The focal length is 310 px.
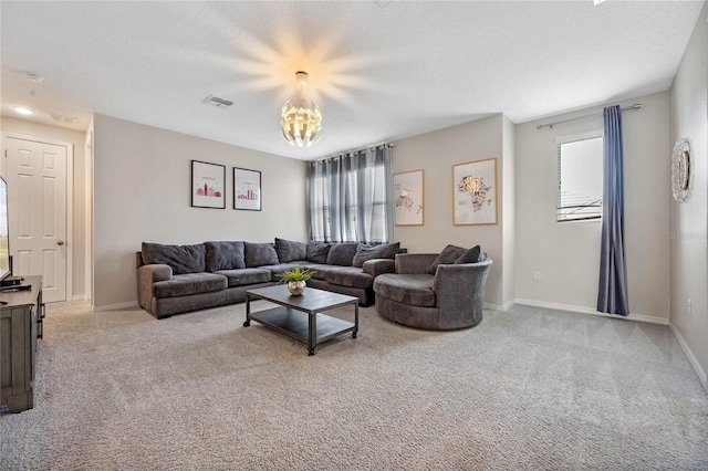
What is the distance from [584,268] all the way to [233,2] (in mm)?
4691

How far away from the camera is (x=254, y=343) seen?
288 cm

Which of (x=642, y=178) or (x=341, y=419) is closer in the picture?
(x=341, y=419)

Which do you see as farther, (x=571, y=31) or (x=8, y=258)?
(x=8, y=258)

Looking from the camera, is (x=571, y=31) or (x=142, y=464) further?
(x=571, y=31)

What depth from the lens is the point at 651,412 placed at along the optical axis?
178cm

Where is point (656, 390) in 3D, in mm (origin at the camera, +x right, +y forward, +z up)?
(2011, 2031, -1033)

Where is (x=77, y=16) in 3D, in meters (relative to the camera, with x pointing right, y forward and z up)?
(-2.02, 2.24, 1.61)

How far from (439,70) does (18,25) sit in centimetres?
346

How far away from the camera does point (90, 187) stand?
172 inches

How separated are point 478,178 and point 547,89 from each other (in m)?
1.29

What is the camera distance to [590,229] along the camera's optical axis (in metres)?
3.93

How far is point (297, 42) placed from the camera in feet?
8.20

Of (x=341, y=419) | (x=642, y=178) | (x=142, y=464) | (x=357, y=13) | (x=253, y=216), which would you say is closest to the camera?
(x=142, y=464)

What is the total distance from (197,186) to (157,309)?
85.2 inches

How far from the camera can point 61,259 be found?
452 cm

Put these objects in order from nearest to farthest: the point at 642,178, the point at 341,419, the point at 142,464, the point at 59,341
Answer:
the point at 142,464, the point at 341,419, the point at 59,341, the point at 642,178

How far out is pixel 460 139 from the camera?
4504mm

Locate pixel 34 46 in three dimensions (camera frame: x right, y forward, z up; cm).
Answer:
(-271, 260, 160)

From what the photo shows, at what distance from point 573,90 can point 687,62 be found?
0.89 meters

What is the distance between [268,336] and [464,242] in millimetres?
2977

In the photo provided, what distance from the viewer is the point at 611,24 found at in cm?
232

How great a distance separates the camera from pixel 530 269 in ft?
14.3
